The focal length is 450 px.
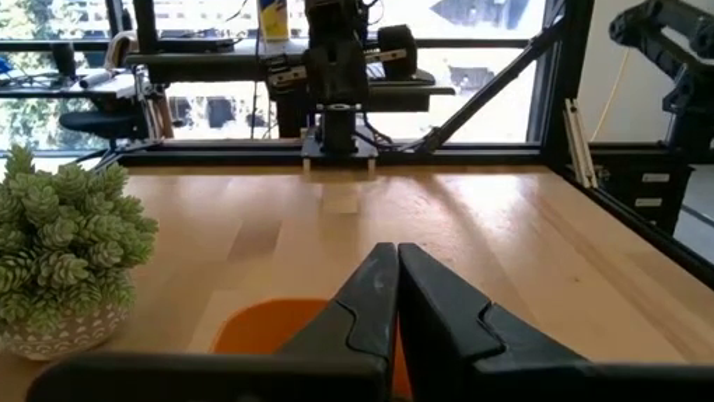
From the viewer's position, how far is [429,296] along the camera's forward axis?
0.079 metres

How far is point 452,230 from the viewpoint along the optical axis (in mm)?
541

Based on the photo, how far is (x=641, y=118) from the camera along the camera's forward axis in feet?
10.276

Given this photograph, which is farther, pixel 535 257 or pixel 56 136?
pixel 56 136

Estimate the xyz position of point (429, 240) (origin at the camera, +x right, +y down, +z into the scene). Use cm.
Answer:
(8.1, 4.4, 51.8)

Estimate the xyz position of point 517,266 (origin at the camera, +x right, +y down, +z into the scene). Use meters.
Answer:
(0.163, 0.067, 0.468)

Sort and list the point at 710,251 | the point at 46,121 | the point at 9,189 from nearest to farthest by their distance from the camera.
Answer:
the point at 9,189, the point at 710,251, the point at 46,121

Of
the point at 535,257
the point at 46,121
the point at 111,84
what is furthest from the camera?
the point at 46,121

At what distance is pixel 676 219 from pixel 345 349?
0.923 m

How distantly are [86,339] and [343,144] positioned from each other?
1.632 feet

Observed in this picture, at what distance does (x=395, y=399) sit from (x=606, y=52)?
3.344 meters

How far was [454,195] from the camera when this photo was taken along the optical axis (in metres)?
0.647

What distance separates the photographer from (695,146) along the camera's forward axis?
769mm

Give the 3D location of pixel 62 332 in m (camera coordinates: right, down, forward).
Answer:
(-0.199, 0.089, 0.300)

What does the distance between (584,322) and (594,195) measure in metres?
0.318

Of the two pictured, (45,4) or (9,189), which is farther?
(45,4)

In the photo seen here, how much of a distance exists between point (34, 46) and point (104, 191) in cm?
311.9

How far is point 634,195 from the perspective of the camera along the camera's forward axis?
0.781 m

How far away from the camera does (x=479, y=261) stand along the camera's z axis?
18.72 inches

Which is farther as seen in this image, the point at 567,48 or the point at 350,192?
the point at 567,48

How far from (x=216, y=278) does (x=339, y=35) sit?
31.4 centimetres

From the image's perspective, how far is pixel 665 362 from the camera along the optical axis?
0.342 metres

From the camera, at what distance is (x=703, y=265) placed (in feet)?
1.524
